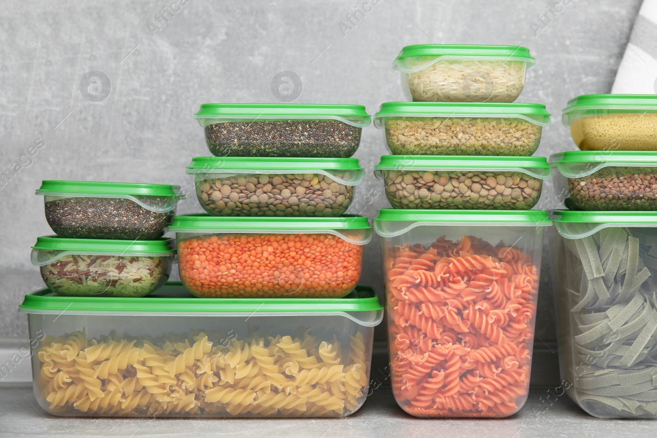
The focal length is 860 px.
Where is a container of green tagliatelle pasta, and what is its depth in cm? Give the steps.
Pixel: (639, 308)
Edges: (635, 417), (640, 212)
Apparent size = √((640 − 635)² + (417 − 212)²) = 205 px
Actual size ≈ 16.3 cm
Depth = focal length × actual size / apparent size = 860 × 16.3 / 205 = 68.4 cm
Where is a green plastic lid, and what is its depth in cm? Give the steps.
Pixel: (206, 306)
Edges: (22, 303), (381, 306)
Apparent size = √((381 − 22)² + (306 − 303)²) = 359 px
Actual size ≈ 28.1 cm
Depth = focal length × actual size / apparent size = 860 × 28.1 / 359 = 67.3 cm
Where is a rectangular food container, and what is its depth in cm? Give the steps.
Pixel: (201, 355)
Edges: (32, 355), (369, 355)
Apparent size = 369 − 32 = 337 px
Actual size ≈ 26.4 cm
Depth = focal length × actual size / apparent size = 860 × 26.4 / 337 = 67.4 cm
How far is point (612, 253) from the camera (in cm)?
68.1
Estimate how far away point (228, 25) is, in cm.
81.2
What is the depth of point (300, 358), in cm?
67.1
